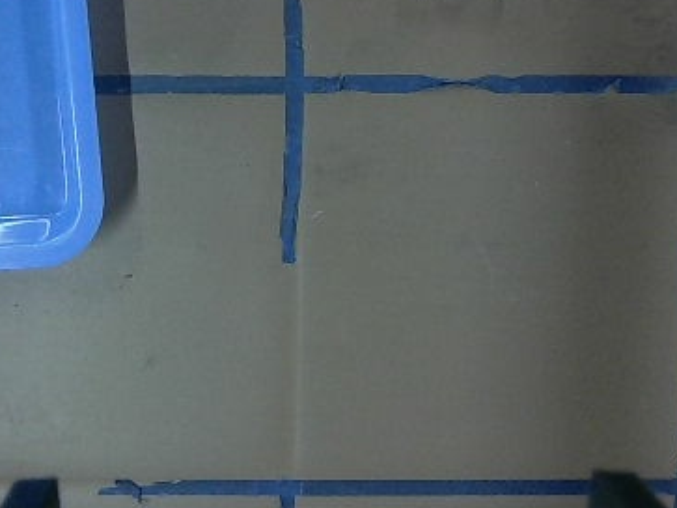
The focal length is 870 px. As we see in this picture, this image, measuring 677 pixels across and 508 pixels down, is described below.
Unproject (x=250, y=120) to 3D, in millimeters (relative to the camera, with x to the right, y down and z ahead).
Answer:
(-49, -75, 480)

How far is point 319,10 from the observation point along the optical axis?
470mm

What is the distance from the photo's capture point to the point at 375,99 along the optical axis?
0.484 metres

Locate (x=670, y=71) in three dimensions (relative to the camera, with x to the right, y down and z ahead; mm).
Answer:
(185, -102, 497)

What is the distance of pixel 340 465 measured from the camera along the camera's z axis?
1.745 ft

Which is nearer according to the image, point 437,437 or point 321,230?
point 321,230

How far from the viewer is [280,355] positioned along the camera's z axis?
1.682 feet

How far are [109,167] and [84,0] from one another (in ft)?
0.313

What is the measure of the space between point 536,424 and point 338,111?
0.221 metres

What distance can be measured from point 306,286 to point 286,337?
0.032 metres

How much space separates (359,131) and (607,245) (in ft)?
0.518

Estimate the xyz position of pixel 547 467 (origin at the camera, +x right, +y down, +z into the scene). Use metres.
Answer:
(0.123, 0.126, 0.544)

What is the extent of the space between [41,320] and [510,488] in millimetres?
295

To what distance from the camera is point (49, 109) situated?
0.465 m

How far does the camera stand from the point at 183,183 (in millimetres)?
484

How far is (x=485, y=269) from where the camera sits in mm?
513

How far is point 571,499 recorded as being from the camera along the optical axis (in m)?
0.550

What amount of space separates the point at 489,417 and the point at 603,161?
16.3cm

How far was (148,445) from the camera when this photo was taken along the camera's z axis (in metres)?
0.518

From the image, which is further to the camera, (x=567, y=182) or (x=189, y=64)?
(x=567, y=182)
